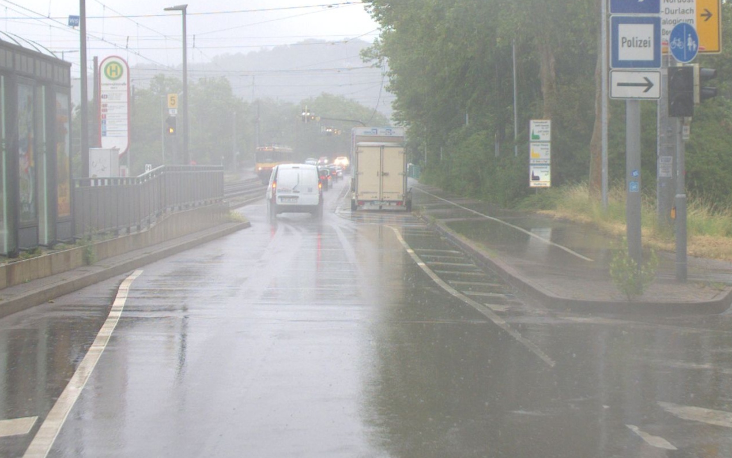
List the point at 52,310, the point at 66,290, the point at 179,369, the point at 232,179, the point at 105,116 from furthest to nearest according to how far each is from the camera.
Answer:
the point at 179,369 → the point at 232,179 → the point at 105,116 → the point at 66,290 → the point at 52,310

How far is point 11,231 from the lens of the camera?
22.9m

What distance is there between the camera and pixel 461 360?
2222 cm

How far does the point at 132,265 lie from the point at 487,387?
8.18 m

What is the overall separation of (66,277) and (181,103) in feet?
103

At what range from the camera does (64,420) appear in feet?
40.2

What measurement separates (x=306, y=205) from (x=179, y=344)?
353 inches

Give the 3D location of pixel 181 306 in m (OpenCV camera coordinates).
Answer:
(-5.28, 2.19, 56.78)

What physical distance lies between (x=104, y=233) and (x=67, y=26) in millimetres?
28697

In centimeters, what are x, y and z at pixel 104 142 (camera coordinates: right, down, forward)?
(-410, -135, 3099)

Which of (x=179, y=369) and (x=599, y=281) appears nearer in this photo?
(x=599, y=281)

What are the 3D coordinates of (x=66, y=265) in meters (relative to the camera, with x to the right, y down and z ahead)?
(-3.88, 0.46, 25.63)

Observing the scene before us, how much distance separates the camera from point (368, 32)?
2218cm

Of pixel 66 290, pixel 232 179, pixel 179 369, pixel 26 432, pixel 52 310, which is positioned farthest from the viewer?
pixel 179 369

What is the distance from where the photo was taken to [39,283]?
929 inches

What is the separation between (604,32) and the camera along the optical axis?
22108 mm

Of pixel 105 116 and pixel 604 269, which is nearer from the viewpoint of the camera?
pixel 604 269

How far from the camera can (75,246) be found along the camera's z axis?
27.1 meters

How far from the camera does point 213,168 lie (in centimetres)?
4623

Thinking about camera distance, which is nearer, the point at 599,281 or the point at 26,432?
the point at 26,432

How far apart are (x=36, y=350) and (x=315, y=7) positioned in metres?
7.01

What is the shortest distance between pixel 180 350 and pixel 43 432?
45.1 meters

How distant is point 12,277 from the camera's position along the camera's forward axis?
22073mm
